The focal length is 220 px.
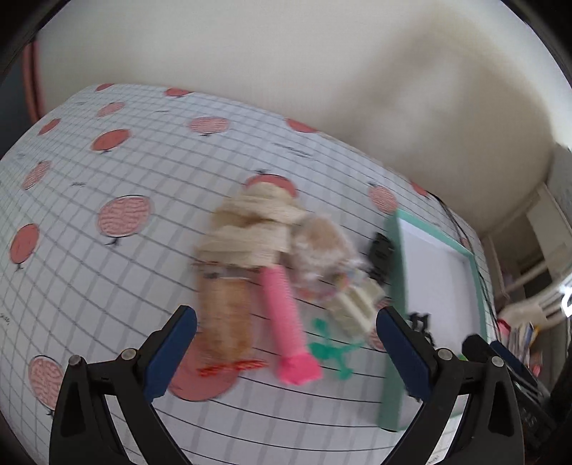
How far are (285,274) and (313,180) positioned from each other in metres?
0.173

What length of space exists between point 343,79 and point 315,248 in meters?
0.354

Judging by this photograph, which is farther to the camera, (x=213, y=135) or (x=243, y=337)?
(x=213, y=135)

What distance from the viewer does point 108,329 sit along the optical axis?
0.480ft

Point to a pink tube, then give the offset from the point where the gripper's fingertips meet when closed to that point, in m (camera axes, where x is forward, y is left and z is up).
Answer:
[286, 314], offset (0.061, -0.001, -0.030)

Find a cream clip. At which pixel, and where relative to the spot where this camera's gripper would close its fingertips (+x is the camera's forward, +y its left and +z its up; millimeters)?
[354,307], offset (81, -71, -32)

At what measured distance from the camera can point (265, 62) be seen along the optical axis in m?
0.336

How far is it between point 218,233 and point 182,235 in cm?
4.5

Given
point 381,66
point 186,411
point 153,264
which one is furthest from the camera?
point 381,66

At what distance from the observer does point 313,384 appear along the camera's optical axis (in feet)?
0.587

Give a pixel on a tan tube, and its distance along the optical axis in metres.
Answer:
(225, 314), 0.179 metres

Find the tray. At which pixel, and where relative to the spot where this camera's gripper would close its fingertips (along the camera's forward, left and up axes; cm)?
[438, 280], offset (16.9, -25.5, -2.8)

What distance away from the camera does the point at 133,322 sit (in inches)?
6.34

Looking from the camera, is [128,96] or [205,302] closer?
[205,302]

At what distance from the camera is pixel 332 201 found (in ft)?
1.038

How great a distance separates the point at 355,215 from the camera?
1.041 feet

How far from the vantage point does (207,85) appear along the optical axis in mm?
394

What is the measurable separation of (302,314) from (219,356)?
0.091 meters

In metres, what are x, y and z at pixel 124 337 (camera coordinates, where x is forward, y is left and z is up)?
(0.150, 0.150, -0.088)

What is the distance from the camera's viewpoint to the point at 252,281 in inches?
8.41

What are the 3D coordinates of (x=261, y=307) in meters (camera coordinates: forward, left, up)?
(0.204, 0.024, -0.061)
